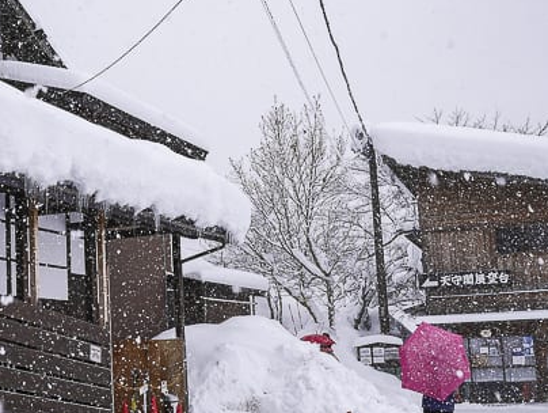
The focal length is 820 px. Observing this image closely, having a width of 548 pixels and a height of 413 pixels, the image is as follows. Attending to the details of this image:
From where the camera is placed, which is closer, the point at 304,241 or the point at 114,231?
the point at 114,231

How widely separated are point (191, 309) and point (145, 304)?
17.3ft

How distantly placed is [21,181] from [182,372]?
5829 mm

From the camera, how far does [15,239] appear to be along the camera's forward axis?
1361 cm

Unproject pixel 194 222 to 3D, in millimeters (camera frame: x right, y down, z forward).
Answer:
(-1411, 278, 14457)

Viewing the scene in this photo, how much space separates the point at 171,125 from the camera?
20.3 metres

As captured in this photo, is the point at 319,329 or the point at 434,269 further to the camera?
the point at 319,329

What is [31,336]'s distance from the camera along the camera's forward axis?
11.0 meters

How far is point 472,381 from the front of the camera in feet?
88.3

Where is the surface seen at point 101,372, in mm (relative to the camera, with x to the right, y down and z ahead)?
(-2738, 2642, 12700)

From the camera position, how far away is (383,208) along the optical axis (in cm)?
4109

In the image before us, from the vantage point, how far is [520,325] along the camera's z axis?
26.5 metres

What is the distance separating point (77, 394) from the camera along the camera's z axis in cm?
1190

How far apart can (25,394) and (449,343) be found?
5.59 m

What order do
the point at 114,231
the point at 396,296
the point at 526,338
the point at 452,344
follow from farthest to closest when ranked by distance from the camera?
the point at 396,296, the point at 526,338, the point at 114,231, the point at 452,344

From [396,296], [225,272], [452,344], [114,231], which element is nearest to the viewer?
[452,344]

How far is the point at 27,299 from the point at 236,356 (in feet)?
21.0

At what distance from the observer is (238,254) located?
1655 inches

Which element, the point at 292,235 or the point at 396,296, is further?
the point at 396,296

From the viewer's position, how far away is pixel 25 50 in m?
16.9

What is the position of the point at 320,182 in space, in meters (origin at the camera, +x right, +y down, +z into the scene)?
(1.87, -0.96, 33.86)

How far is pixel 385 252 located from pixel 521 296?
49.5 ft

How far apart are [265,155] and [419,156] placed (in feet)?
28.1
